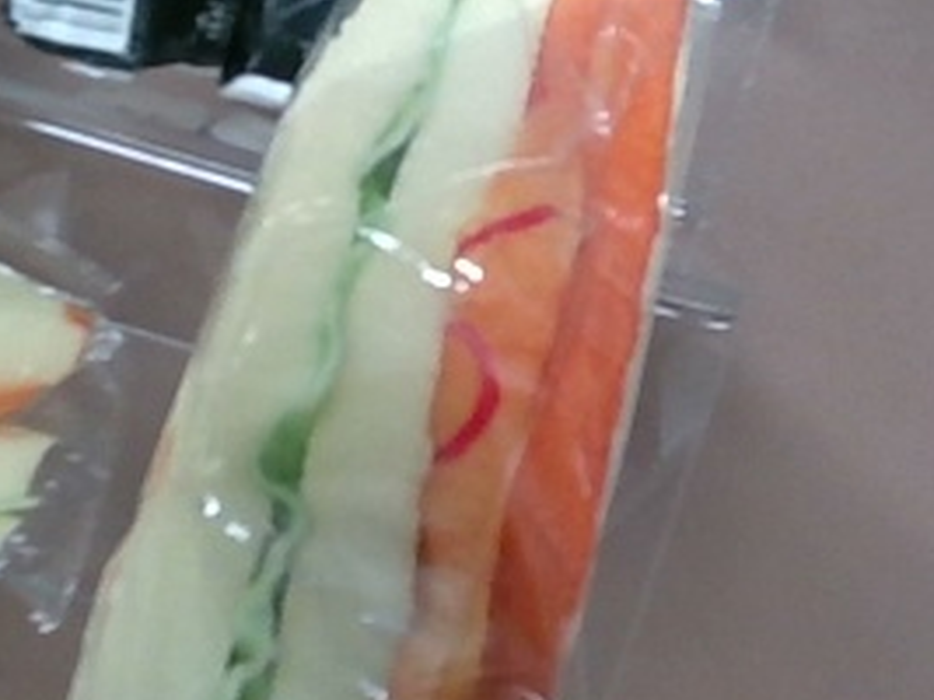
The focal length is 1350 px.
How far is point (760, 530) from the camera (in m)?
0.361
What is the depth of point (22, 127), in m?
0.351
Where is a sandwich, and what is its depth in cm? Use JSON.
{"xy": [337, 614], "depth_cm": 12.0}
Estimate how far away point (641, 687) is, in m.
0.371
